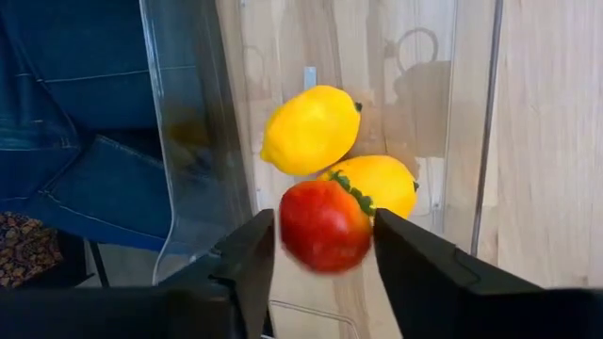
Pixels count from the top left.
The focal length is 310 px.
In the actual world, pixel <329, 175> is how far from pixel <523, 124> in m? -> 0.119 m
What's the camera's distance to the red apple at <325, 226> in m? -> 0.091 m
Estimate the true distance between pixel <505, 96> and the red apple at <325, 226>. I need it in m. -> 0.158 m
